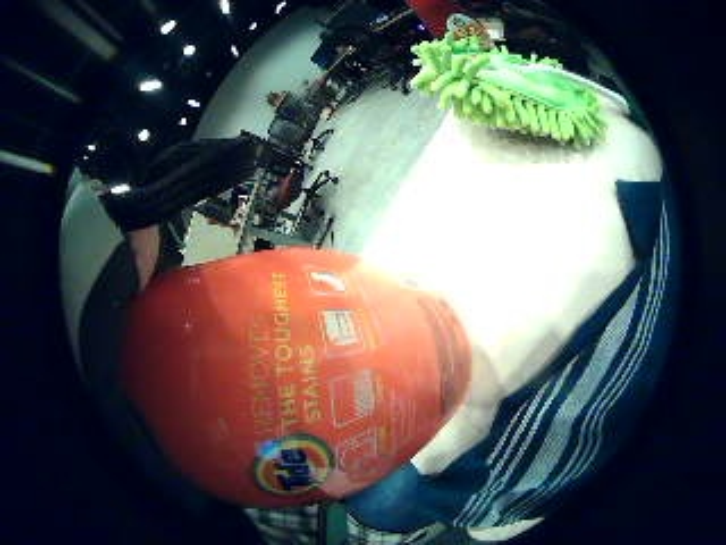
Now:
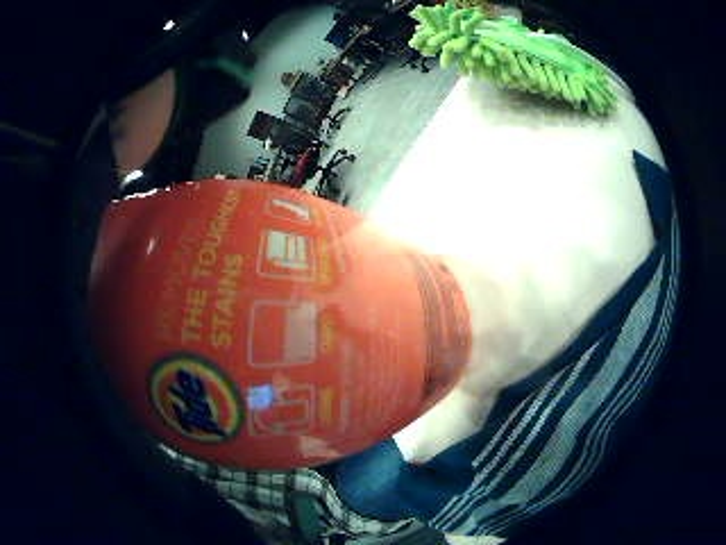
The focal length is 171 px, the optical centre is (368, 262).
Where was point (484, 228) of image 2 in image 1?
[476, 264]
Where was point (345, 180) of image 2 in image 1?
[329, 201]
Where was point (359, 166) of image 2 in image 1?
[342, 188]
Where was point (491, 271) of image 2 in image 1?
[484, 302]
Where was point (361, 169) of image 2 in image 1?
[344, 190]
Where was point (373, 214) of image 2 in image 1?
[368, 247]
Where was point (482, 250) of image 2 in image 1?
[475, 285]
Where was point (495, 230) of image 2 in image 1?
[486, 266]
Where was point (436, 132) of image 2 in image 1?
[427, 169]
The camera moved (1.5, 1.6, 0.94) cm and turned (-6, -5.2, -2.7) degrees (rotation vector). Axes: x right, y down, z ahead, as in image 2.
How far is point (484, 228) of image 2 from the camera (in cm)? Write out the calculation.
Same point in image 1: (476, 264)
Lens distortion: too large to triangulate
Depth ≈ 9.5 cm
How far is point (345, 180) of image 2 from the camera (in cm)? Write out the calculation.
Same point in image 1: (329, 201)
Lens distortion: small
With the camera's turn undone = (329, 201) rotated by (6, 5.2, 2.7) degrees = (347, 180)
Shift in x = 347 - 345 = 2 px, too small to triangulate
Depth ≈ 167.8 cm
